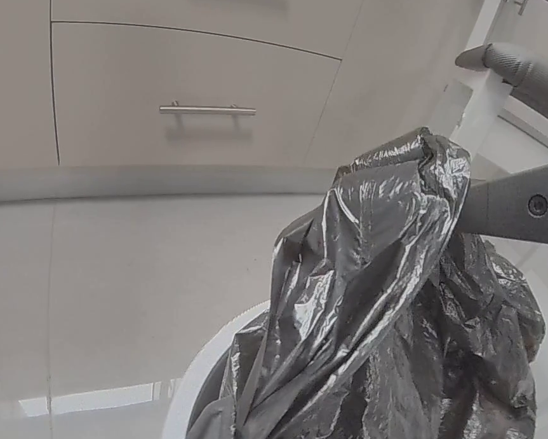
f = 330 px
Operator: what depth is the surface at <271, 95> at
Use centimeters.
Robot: Around 53.6 cm
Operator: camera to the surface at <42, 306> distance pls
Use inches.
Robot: Around 15.0 in
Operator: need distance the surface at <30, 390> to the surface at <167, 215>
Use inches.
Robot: Around 15.3 in
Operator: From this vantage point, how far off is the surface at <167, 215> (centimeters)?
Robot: Around 60.8 cm
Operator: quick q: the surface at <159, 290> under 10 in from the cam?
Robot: No
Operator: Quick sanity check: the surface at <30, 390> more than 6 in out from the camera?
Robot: Yes
